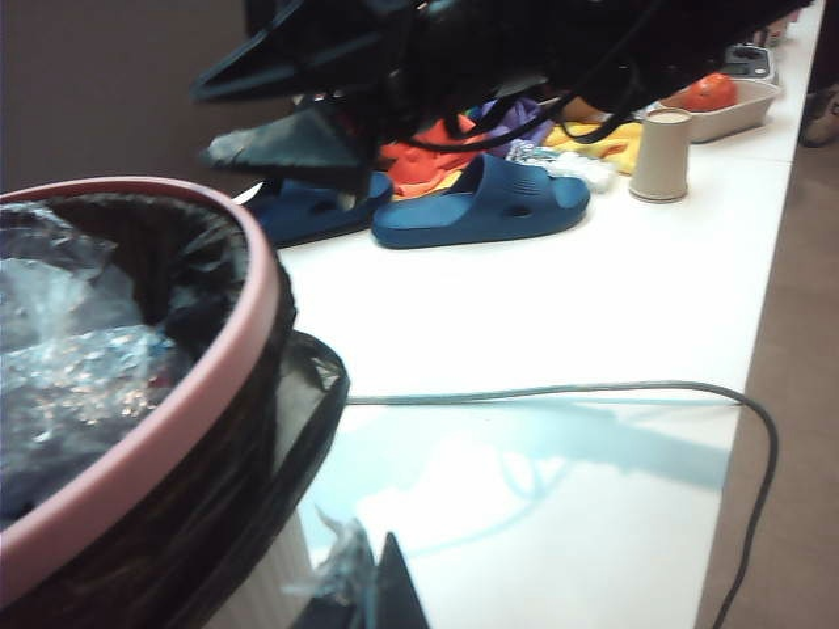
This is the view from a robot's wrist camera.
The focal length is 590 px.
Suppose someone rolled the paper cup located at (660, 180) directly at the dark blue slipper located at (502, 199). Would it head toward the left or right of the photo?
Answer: left
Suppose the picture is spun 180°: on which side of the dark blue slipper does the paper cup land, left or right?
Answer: left
